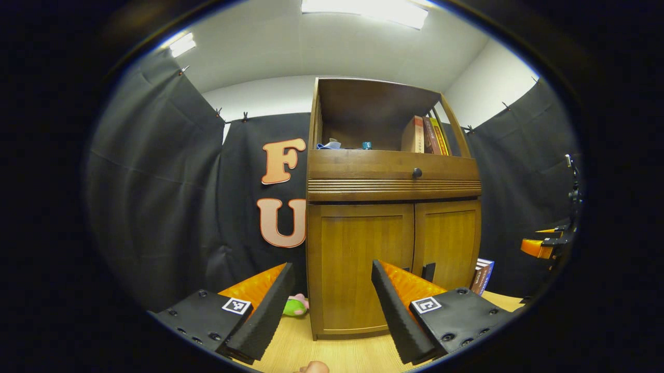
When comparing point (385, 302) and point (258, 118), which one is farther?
point (258, 118)

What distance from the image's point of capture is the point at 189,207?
584 millimetres

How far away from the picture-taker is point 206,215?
2.284 ft

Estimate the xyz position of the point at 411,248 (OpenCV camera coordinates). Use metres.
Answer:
(0.215, 0.183, 0.386)

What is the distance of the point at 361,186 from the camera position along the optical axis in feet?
1.321

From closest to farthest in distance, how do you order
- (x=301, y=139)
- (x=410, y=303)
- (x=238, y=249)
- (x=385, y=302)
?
(x=410, y=303), (x=385, y=302), (x=238, y=249), (x=301, y=139)

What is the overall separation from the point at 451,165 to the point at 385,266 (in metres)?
0.465

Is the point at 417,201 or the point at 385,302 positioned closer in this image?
the point at 385,302

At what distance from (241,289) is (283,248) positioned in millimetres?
890

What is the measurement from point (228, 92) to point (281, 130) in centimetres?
199.7

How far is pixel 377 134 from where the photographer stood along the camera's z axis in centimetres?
85.1

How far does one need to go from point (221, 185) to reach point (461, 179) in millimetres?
1158

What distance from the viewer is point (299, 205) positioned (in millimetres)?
911

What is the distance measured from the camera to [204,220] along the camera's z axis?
671 millimetres

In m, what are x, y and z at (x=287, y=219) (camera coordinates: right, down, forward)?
(-0.251, 0.201, 0.900)

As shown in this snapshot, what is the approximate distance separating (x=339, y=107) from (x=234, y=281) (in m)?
1.280

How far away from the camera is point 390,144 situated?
831 mm

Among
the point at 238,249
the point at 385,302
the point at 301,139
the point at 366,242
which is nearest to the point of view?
the point at 385,302

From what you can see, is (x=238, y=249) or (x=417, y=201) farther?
(x=238, y=249)

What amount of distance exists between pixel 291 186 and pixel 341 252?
640 mm

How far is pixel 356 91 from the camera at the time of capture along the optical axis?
2.143 feet

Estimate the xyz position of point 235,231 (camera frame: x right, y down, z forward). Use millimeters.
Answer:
(-571, 289, 843)

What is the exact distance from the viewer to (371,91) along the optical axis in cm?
64.5
